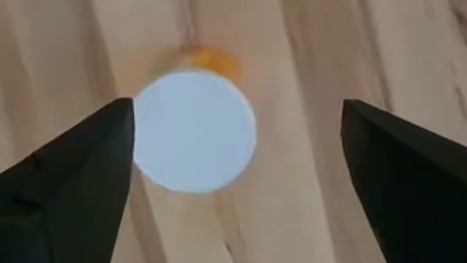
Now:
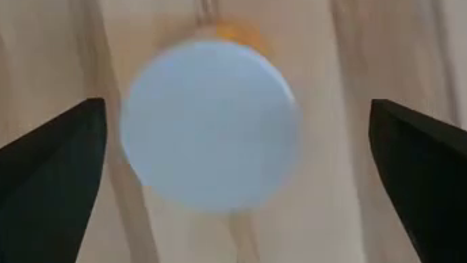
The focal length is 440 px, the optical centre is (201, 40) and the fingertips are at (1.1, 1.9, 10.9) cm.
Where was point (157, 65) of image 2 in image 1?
[153, 85]
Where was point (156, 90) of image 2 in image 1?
[153, 104]
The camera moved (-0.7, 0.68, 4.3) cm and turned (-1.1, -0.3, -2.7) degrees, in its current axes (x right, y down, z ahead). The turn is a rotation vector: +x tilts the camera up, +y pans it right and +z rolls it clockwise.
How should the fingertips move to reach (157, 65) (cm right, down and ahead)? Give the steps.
In image 1: (153, 85)
Lens distortion: small
Without the rotation = (153, 85) rotated by (1.1, 0.3, 2.7) degrees = (154, 74)
Shift in y = 74 - 65 = 9 px, too small to triangulate
Depth by eye ~ 10.1 cm
Right of the camera = (x - centre x) * depth / focal length = (157 - 201) * 10.1 / 440 = -1.0 cm
Down from the camera = (y - centre y) * depth / focal length = (65 - 40) * 10.1 / 440 = 0.6 cm
From the fingertips = (right, down, depth) - fingertips = (-1.0, 0.6, 10.1) - (1.1, 1.9, 10.9) = (-2.1, -1.3, -0.8) cm
Between the fingers? maybe
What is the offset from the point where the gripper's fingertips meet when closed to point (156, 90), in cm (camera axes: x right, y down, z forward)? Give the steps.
In image 1: (153, 104)
Lens distortion: small
Without the rotation = (153, 104) rotated by (1.1, 0.3, 2.7) degrees = (153, 93)
Shift in x = 153 - 156 = -3 px, too small to triangulate
Depth by eye ~ 10.2 cm
Right of the camera = (x - centre x) * depth / focal length = (156 - 201) * 10.2 / 440 = -1.0 cm
Down from the camera = (y - centre y) * depth / focal length = (90 - 40) * 10.2 / 440 = 1.2 cm
From the fingertips = (right, down, depth) - fingertips = (-1.0, 1.2, 10.2) - (1.1, 1.9, 10.9) = (-2.1, -0.7, -0.7) cm
Between the fingers? maybe
